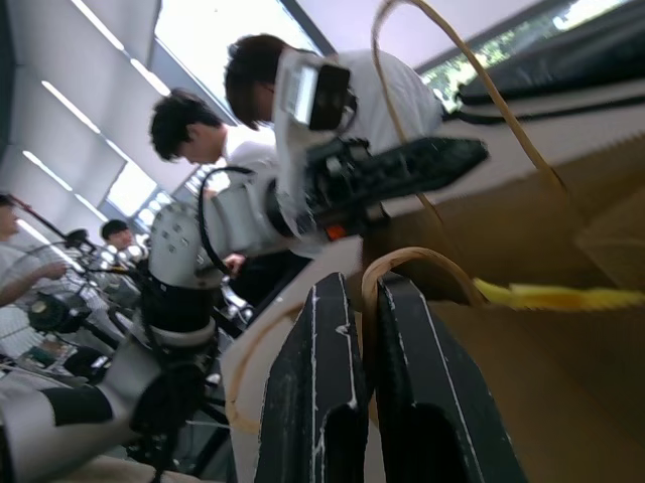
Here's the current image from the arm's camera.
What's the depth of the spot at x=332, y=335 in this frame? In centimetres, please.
6.8 cm

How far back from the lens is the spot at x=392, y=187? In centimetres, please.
22.3 cm

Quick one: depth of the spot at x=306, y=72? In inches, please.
8.9 in

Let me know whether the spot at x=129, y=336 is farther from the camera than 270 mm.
Yes

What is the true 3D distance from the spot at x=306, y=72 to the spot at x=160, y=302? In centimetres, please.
21.6 cm

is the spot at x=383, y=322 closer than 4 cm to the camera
No

